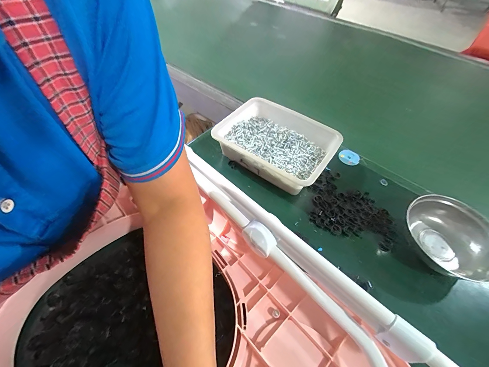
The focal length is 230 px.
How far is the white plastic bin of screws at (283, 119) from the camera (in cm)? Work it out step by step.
Opposite edges: (227, 115), (323, 169)
Real size ≈ 24.0 cm
Size in pixels = √((323 - 227)² + (169 - 115)²) = 110 px
Depth = focal length × real size / size in pixels = 230 × 24.0 / 110 = 50.2 cm
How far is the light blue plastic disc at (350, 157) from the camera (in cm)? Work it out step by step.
Opposite edges: (338, 157), (360, 157)
Real size ≈ 5.0 cm
Size in pixels = 360 - 338 = 22 px
Depth = focal length × real size / size in pixels = 230 × 5.0 / 22 = 52.3 cm
